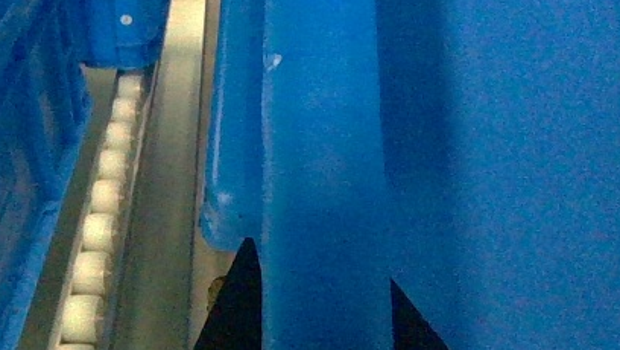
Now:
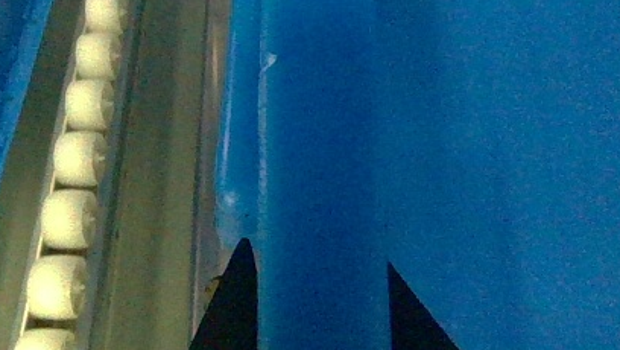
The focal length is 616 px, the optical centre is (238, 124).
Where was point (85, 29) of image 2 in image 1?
[82, 248]
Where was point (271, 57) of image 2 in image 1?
moved
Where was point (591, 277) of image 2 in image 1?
out of view
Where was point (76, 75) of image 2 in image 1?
[70, 288]
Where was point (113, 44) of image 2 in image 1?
[106, 263]
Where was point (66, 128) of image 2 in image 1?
[59, 339]
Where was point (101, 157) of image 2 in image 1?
out of view
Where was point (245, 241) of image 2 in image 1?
on the gripper
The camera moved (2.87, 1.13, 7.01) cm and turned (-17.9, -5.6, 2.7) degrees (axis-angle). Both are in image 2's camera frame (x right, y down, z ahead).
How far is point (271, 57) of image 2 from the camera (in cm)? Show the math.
Same point in image 1: it moved, so can't triangulate
Depth by eye ≈ 7.6 cm
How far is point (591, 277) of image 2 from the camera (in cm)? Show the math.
Same point in image 1: out of view, so can't triangulate
Depth by eye ≈ 22.7 cm
